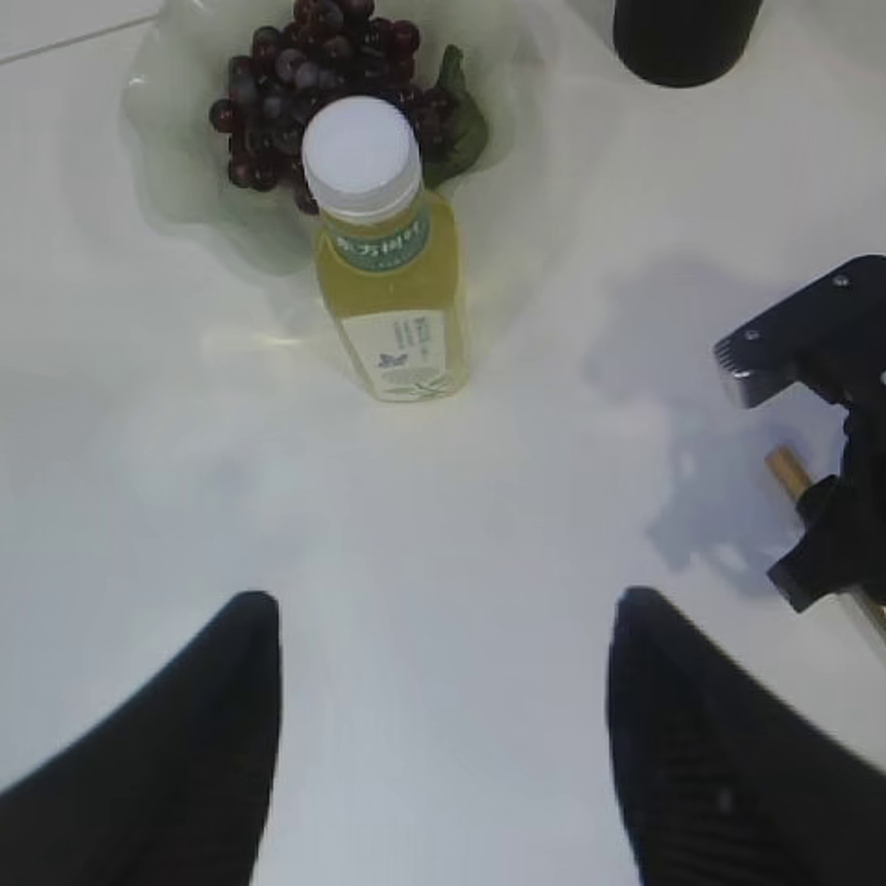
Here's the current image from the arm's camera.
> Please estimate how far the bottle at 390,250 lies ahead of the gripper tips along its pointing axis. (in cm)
~24.2 cm
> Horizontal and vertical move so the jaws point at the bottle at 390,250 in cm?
1.7 cm to the left, 0.7 cm up
